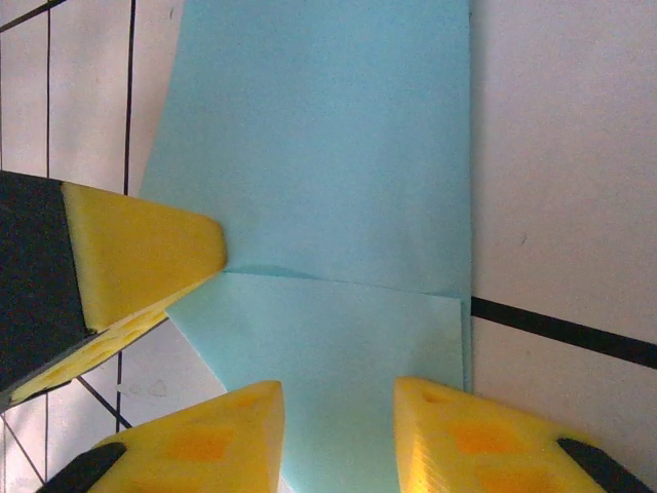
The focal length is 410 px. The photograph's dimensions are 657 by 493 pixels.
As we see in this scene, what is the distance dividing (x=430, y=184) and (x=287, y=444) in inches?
3.35

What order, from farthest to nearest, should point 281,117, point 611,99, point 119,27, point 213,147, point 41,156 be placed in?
point 41,156 → point 119,27 → point 213,147 → point 281,117 → point 611,99

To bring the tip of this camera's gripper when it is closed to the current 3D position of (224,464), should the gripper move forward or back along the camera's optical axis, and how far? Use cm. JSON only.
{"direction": "back", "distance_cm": 3.5}

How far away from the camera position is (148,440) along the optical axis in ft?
0.214

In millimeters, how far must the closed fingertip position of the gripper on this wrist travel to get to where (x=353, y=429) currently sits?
17

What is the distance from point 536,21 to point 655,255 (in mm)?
46

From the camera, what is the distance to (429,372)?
90 millimetres

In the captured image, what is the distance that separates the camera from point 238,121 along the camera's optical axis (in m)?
0.126

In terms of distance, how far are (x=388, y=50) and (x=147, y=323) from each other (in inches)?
4.04

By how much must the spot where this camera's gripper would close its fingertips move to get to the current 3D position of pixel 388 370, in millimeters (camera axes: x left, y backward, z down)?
(-12, -4, -6)

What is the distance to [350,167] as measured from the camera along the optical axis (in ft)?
0.330

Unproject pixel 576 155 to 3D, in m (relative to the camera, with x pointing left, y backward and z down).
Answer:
(-0.043, -0.070, -0.017)

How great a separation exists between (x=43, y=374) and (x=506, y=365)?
0.335 feet

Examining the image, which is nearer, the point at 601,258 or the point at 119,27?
the point at 601,258

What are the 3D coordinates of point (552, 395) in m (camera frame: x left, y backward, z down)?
(-0.042, -0.074, 0.027)

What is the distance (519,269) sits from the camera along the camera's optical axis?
3.03 inches

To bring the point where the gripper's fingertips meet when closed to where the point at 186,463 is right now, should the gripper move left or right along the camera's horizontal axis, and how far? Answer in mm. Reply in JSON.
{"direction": "left", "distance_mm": 23}

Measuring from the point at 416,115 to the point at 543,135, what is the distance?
0.027m

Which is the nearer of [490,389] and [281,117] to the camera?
[490,389]

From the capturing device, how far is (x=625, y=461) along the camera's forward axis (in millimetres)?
68

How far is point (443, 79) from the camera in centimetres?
8.4

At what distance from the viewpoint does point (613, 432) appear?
0.226 feet

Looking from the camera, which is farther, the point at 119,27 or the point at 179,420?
the point at 119,27

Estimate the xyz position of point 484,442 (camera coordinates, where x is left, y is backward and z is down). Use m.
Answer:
(-0.027, -0.070, 0.033)

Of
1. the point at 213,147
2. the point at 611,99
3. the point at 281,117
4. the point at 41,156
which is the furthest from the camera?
the point at 41,156

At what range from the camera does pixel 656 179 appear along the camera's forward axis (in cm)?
6.4
